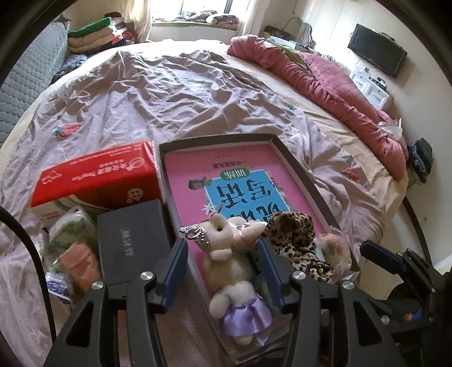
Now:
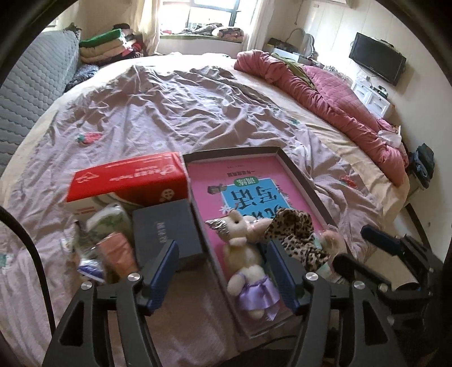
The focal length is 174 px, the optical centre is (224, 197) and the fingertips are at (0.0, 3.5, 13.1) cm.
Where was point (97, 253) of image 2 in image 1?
[59, 268]
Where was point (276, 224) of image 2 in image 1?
[270, 233]
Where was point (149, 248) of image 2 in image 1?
[114, 261]
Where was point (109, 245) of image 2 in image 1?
[71, 259]
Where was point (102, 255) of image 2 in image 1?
[66, 270]
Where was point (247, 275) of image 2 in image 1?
[233, 295]
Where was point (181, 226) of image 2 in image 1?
[150, 234]
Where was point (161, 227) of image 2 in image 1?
[126, 237]
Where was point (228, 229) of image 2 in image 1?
[208, 239]
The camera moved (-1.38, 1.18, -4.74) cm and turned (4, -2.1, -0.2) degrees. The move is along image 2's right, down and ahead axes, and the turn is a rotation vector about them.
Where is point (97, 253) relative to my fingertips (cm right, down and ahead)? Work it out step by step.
In image 1: (59, 268)
Lens distortion: too large to triangulate
Depth by eye ≈ 15.3 cm
Right of the camera ≈ -14.6 cm
Down from the camera ≈ 6.5 cm
From the fingertips = (right, down, depth) - fingertips = (-14.6, 6.5, 15.3) - (0.0, 3.5, 13.1) = (-14.6, 3.0, 2.2) cm
Between the fingers? no
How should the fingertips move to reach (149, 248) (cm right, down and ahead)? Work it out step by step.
In image 1: (114, 261)
Lens distortion: too large to triangulate
Depth by eye ≈ 17.6 cm
Right of the camera ≈ -8.3 cm
Down from the camera ≈ 5.7 cm
From the fingertips = (right, down, depth) - fingertips = (-8.3, 5.7, 17.6) - (0.0, 3.5, 13.1) = (-8.3, 2.2, 4.5) cm
Between the fingers? no
